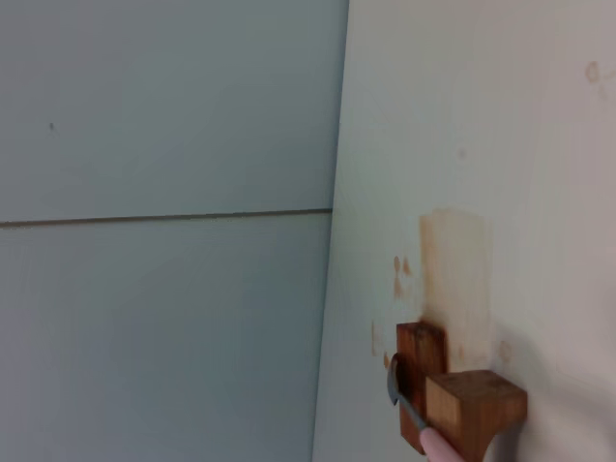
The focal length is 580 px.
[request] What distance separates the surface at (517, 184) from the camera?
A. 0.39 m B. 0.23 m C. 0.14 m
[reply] B. 0.23 m
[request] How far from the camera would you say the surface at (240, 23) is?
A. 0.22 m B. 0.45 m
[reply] B. 0.45 m
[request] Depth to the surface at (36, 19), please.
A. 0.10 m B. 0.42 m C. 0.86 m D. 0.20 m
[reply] B. 0.42 m
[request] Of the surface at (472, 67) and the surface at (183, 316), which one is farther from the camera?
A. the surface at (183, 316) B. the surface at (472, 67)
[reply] A. the surface at (183, 316)
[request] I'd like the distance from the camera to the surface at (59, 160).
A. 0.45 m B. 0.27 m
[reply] A. 0.45 m
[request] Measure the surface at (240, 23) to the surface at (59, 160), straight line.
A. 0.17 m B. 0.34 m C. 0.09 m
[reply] A. 0.17 m
